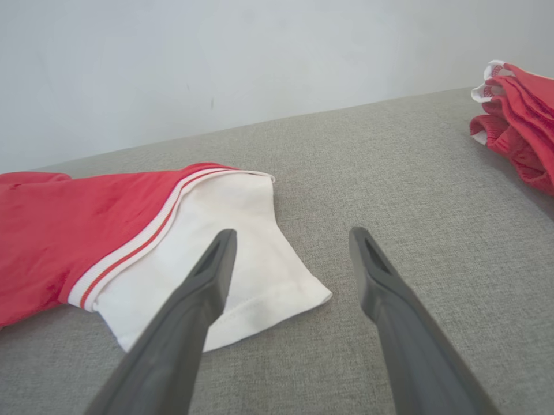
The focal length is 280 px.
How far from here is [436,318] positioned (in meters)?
0.131

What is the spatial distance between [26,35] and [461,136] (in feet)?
2.322

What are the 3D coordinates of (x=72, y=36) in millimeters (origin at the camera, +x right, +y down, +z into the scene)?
(-353, -297, 523)

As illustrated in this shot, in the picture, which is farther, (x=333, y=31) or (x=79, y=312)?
(x=333, y=31)

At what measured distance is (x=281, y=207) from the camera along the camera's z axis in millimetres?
219

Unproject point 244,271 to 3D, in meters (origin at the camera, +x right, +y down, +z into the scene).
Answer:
(-0.018, 0.037, 0.162)

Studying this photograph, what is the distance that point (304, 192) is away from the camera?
0.229 metres

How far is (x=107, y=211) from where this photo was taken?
225mm

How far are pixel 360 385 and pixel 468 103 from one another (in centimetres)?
36.0

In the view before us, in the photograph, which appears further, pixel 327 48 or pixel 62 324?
pixel 327 48

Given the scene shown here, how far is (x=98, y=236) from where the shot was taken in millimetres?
202

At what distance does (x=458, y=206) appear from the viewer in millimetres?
186

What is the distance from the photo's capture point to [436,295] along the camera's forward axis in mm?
140

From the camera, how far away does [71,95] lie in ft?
1.886

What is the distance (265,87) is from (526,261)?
1.692ft

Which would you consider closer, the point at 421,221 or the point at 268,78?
the point at 421,221

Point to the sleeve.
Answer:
(209, 241)

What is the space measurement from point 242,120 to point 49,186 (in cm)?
39.5
